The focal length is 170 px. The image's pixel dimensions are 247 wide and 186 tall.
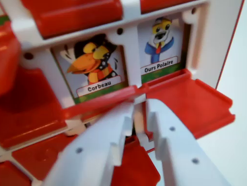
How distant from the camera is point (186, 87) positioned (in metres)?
0.08

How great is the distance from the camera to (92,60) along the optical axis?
6.9 cm

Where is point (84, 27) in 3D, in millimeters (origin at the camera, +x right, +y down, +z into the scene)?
(-12, -20, 51)

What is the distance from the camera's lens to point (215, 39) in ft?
0.24

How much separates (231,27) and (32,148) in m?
0.10

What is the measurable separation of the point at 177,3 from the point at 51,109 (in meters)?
0.06

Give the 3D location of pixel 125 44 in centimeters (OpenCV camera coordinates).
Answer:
(0.1, -1.9, 6.4)

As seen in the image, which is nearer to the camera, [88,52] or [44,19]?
[44,19]

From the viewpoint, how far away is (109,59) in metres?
0.07

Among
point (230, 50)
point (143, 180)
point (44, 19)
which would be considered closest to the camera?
point (44, 19)

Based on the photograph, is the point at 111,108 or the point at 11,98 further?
the point at 111,108

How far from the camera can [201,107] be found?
0.07m

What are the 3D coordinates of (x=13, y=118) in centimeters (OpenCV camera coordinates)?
(-4.0, 0.9, 6.3)

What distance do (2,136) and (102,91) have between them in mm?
42

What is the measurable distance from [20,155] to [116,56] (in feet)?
0.20

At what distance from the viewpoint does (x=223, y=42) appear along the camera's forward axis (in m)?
0.08

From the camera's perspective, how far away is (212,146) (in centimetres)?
13.3

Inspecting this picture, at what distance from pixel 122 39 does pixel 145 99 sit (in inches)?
1.27

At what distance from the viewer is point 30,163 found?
8.1 cm

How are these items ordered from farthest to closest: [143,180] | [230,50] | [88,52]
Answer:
[230,50] > [143,180] > [88,52]

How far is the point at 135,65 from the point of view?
0.07 metres

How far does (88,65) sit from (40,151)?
0.149ft

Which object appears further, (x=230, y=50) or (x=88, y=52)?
(x=230, y=50)
